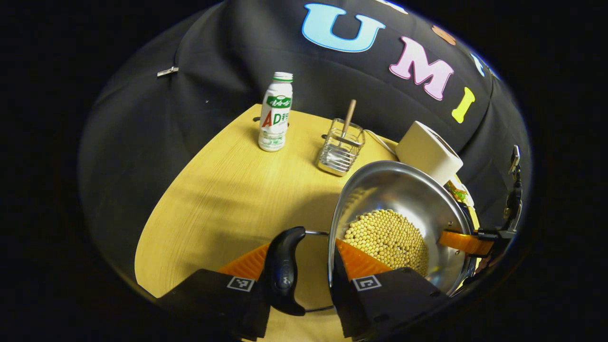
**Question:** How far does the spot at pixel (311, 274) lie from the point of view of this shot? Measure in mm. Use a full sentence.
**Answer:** The spot at pixel (311, 274) sits 174 mm from the camera.

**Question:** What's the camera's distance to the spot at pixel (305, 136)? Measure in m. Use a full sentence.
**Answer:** From the viewpoint of this photo, the spot at pixel (305, 136) is 0.431 m away.

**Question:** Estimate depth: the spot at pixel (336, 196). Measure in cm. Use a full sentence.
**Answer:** The spot at pixel (336, 196) appears at a camera distance of 29.9 cm.

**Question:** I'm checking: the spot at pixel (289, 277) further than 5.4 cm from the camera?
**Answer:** yes

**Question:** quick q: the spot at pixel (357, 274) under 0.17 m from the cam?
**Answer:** yes

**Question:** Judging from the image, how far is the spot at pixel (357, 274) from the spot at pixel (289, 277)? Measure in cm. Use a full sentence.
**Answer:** The distance from the spot at pixel (357, 274) to the spot at pixel (289, 277) is 4.3 cm.

